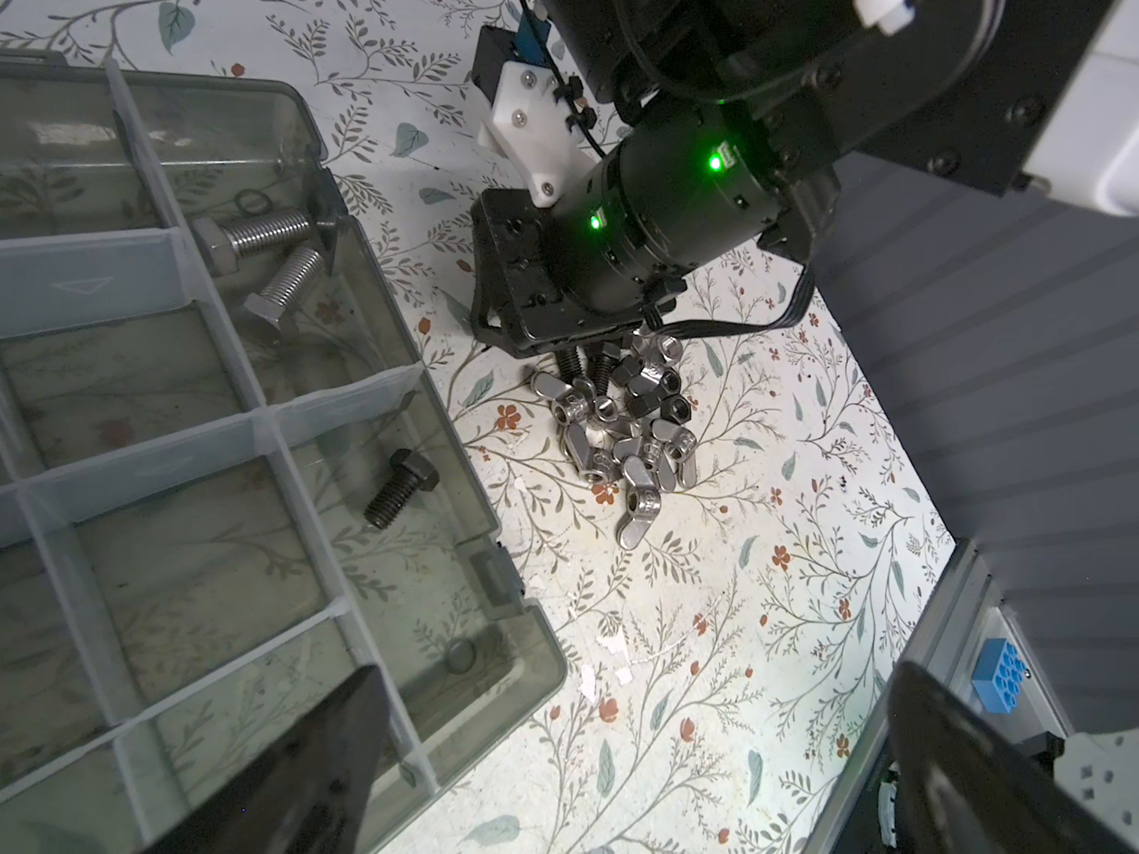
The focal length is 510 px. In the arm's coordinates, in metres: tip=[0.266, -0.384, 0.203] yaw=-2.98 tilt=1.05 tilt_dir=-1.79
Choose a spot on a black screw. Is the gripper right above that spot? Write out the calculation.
Black screw: pixel (944, 162)
Spot straight below the gripper: (409, 690)
Error right in the picture ~ 0.060 m
Error up in the picture ~ 0.116 m
Picture right, in the arm's axes = (cos(yaw), sin(yaw)) = (cos(-2.98), sin(-2.98)) = (-0.987, -0.161)
Picture up, in the arm's axes = (-sin(yaw), cos(yaw)) = (0.161, -0.987)
Move = error right * picture right + error up * picture up = 0.060 * (-0.987, -0.161) + 0.116 * (0.161, -0.987) = (-0.041, -0.124) m
New position = tip + move = (0.266, -0.384) + (-0.041, -0.124) = (0.225, -0.508) m
Distance to move = sqrt((-0.041)**2 + (-0.124)**2) = 0.131 m
Lined up (within 0.02 m)? 0.131 >= 0.02, so no
